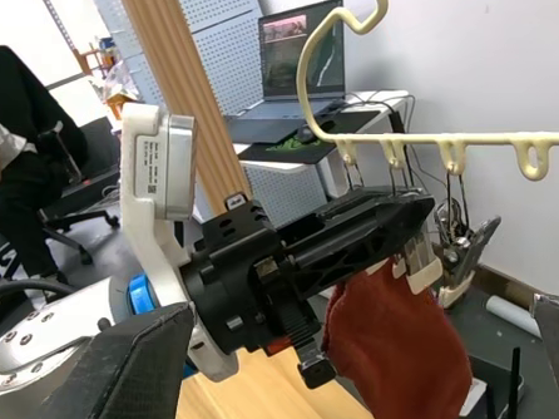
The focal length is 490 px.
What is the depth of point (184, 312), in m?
0.102
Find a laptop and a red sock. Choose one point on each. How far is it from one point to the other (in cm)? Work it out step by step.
Laptop: at (282, 33), depth ≈ 133.0 cm
Red sock: at (391, 340), depth ≈ 26.1 cm
Gap across the image ≈ 68.0 cm
Depth gap = 133.0 − 26.1 = 106.9 cm
Distance = √(gap across the image² + depth gap²) = √(68.0² + 106.9²) = 126.7 cm
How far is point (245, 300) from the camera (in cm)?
19.9
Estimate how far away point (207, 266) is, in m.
0.201
